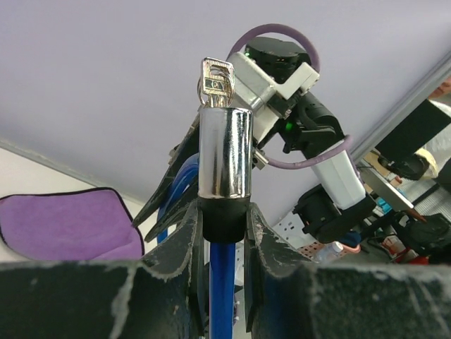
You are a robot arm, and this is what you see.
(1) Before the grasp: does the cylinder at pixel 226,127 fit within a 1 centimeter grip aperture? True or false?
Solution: False
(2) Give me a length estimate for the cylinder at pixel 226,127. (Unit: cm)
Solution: Approximately 4.0 centimeters
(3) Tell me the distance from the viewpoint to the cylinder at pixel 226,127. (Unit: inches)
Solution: Approximately 4.8 inches
